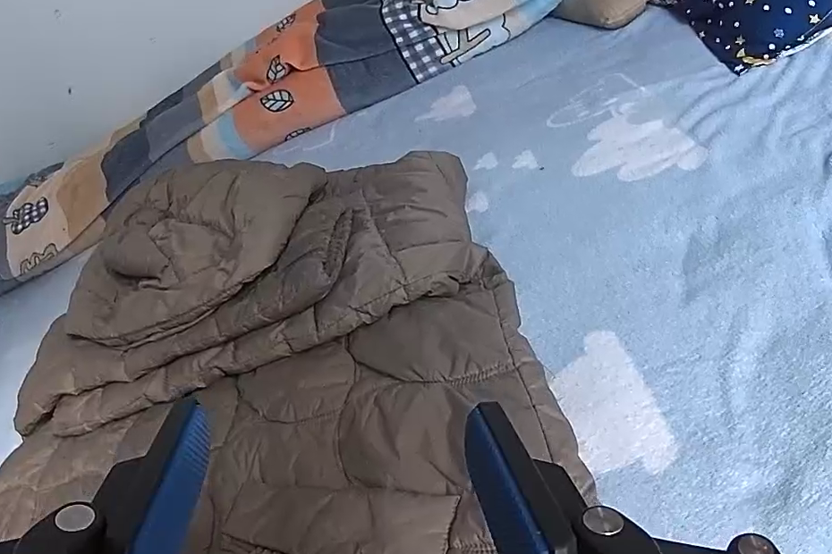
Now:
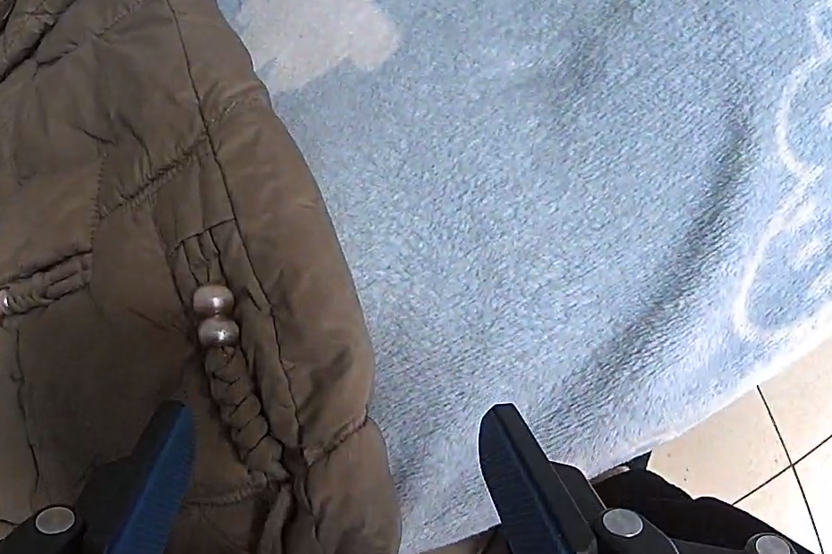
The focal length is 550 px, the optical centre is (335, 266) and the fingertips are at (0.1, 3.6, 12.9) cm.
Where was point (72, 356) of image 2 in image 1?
out of view
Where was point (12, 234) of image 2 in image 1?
[347, 526]
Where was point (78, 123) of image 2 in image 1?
[430, 459]
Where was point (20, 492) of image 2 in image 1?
out of view
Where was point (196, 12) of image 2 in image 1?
[546, 403]
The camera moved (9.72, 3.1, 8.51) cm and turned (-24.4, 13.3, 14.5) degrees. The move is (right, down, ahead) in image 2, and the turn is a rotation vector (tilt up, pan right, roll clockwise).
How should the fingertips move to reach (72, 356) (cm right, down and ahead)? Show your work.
In image 1: out of view, so can't triangulate
Estimated depth ≈ 17.2 cm
Right of the camera ≈ -9.1 cm
Down from the camera ≈ 3.1 cm
Offset = (right, down, depth) − fingertips = (-9.1, 3.1, 17.2) − (0.1, 3.6, 12.9) = (-9.2, -0.5, 4.3) cm
Would closing now pinch that exact spot? no
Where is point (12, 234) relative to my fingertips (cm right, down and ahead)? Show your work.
In image 1: (347, 526)
Lens distortion: too large to triangulate
Estimated depth ≈ 20.2 cm
Right of the camera ≈ -13.6 cm
Down from the camera ≈ -1.3 cm
Offset = (right, down, depth) − fingertips = (-13.6, -1.3, 20.2) − (0.1, 3.6, 12.9) = (-13.7, -4.9, 7.3) cm
Would closing now pinch that exact spot? no
